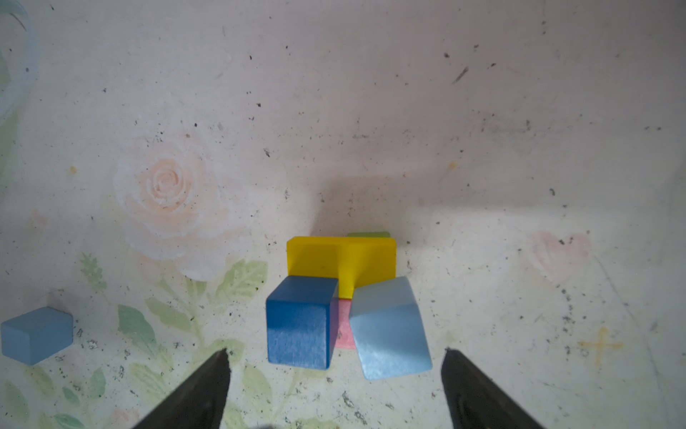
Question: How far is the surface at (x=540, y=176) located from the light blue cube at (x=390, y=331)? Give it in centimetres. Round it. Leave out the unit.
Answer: 14

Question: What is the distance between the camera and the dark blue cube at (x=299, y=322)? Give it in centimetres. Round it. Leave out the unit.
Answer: 11

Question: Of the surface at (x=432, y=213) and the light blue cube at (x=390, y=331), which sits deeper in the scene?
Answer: surface at (x=432, y=213)

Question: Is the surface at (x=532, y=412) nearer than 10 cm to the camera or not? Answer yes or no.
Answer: no

